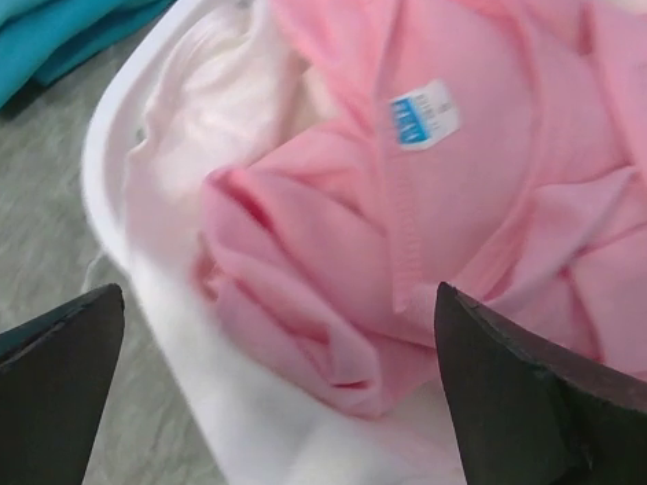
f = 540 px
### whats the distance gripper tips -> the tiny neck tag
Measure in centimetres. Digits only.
11.2

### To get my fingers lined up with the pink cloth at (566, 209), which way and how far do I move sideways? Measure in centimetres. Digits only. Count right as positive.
10.5

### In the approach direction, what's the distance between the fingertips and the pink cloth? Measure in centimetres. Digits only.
5.3

